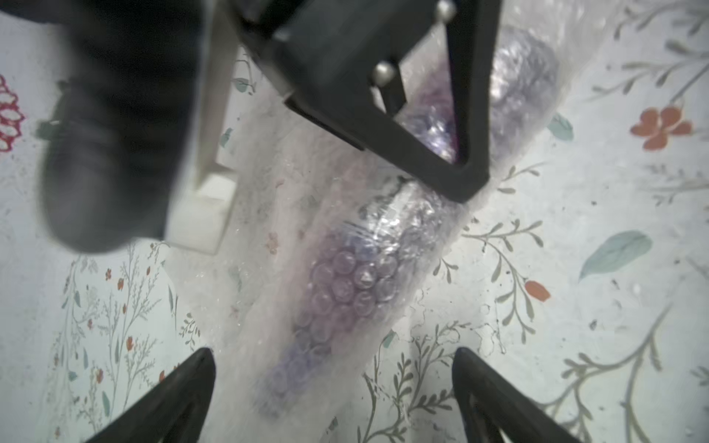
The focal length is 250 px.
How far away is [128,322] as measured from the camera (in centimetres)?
28.0

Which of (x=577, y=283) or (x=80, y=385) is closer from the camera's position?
(x=577, y=283)

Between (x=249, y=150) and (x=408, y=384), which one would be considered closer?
(x=408, y=384)

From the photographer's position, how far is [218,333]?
21.2cm

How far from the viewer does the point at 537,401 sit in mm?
113

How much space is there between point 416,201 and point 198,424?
10.8 centimetres

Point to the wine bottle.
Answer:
(345,284)

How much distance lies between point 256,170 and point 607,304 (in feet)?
0.766

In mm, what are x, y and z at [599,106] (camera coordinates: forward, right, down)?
(120, 127, -51)

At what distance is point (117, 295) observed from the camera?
11.81 inches

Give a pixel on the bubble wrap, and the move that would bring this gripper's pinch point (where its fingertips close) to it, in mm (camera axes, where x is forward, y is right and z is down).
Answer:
(264, 238), offset (109, -60, -36)

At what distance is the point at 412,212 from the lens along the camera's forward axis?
103mm

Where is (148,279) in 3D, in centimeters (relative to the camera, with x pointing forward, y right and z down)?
(27.4, -20.9, 6.2)

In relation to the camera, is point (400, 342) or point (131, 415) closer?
point (131, 415)

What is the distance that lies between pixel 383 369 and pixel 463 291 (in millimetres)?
63

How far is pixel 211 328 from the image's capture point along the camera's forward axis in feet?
0.713

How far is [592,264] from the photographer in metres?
0.112

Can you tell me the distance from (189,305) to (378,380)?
0.614ft

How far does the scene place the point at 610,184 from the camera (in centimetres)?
11.3
